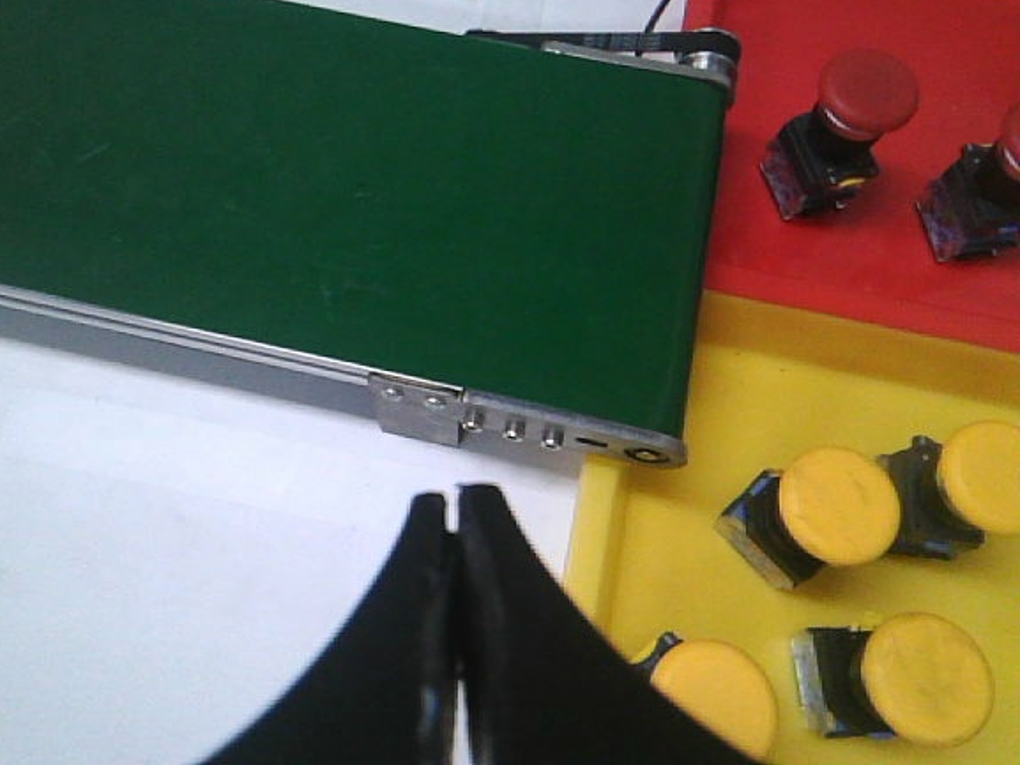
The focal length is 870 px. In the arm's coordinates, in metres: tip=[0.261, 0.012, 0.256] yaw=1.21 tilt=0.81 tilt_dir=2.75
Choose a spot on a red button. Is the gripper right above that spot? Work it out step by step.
Red button: at (868, 92)
Spot straight below the gripper: (453, 678)
Error right in the image ≈ 0.163 m
Error up in the image ≈ 0.202 m
Image right, in the arm's axes = (cos(yaw), sin(yaw)) = (cos(1.21), sin(1.21)) = (0.353, 0.936)
Image up, in the arm's axes = (-sin(yaw), cos(yaw)) = (-0.936, 0.353)
Move = error right × image right + error up × image up = 0.163 × (0.353, 0.936) + 0.202 × (-0.936, 0.353) = (-0.132, 0.224) m
Target = tip + move = (0.261, 0.012) + (-0.132, 0.224) = (0.129, 0.236) m
Length of the move = √((-0.132)² + 0.224²) = 0.260 m
Lined up (within 0.02 m)? 0.260 ≥ 0.02, so no
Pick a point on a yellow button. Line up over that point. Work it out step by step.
Yellow button: at (927, 677)
Spot straight below the gripper: (453, 678)
Error right in the image ≈ 0.141 m
Error up in the image ≈ -0.007 m
Image right, in the arm's axes = (cos(yaw), sin(yaw)) = (cos(1.21), sin(1.21)) = (0.353, 0.936)
Image up, in the arm's axes = (-sin(yaw), cos(yaw)) = (-0.936, 0.353)
Move = error right × image right + error up × image up = 0.141 × (0.353, 0.936) + (-0.007) × (-0.936, 0.353) = (0.056, 0.130) m
Target = tip + move = (0.261, 0.012) + (0.056, 0.130) = (0.317, 0.142) m
Length of the move = √(0.056² + 0.130²) = 0.142 m
Lined up before moving (within 0.02 m)? 0.142 ≥ 0.02, so no
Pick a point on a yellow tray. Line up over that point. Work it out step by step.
Yellow tray: at (791, 380)
Spot straight below the gripper: (453, 678)
Error right in the image ≈ 0.147 m
Error up in the image ≈ 0.115 m
Image right, in the arm's axes = (cos(yaw), sin(yaw)) = (cos(1.21), sin(1.21)) = (0.353, 0.936)
Image up, in the arm's axes = (-sin(yaw), cos(yaw)) = (-0.936, 0.353)
Move = error right × image right + error up × image up = 0.147 × (0.353, 0.936) + 0.115 × (-0.936, 0.353) = (-0.056, 0.178) m
Target = tip + move = (0.261, 0.012) + (-0.056, 0.178) = (0.205, 0.190) m
Length of the move = √((-0.056)² + 0.178²) = 0.187 m
Lined up before moving (within 0.02 m)? 0.187 ≥ 0.02, so no
